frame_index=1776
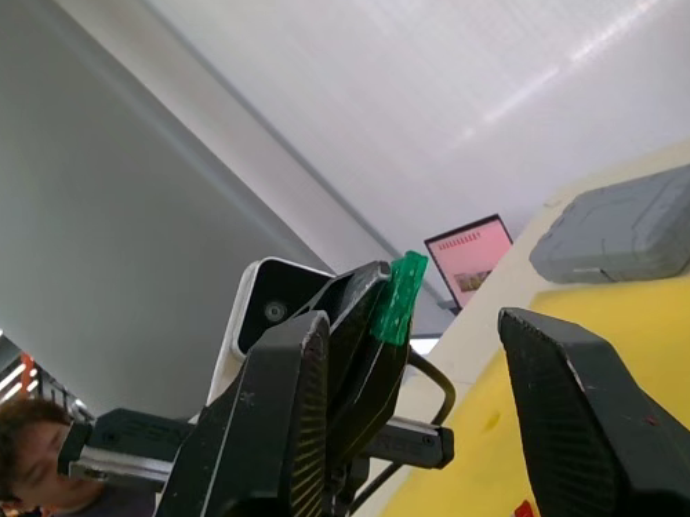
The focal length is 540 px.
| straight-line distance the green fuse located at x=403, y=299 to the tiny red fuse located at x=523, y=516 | 0.320 m |
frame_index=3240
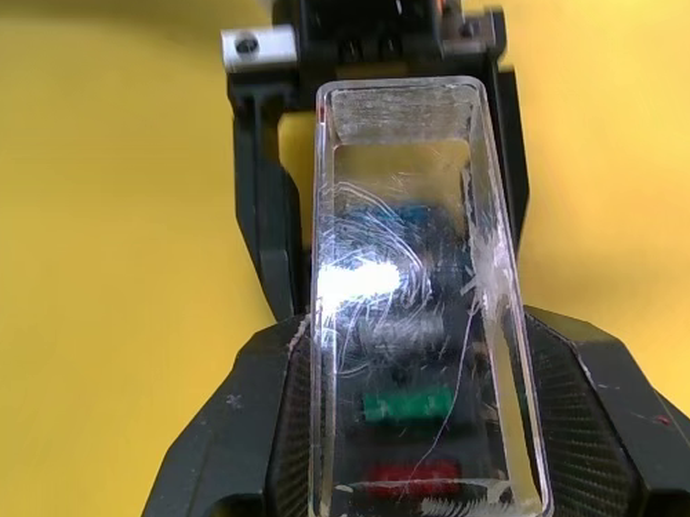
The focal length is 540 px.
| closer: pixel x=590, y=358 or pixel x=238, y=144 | pixel x=590, y=358 |
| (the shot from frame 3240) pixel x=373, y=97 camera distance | 0.118 m |
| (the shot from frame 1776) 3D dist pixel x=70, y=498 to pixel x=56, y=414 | 0.147 m |
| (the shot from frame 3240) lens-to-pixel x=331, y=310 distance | 0.106 m |
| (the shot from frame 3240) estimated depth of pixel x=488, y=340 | 0.103 m |
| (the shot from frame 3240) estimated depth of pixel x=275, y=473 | 0.061 m |
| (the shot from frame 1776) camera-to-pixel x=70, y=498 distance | 0.935 m |
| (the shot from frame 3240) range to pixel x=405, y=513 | 0.085 m |
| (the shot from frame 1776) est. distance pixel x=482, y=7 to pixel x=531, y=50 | 0.104 m |
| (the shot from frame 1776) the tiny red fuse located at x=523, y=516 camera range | 0.361 m |
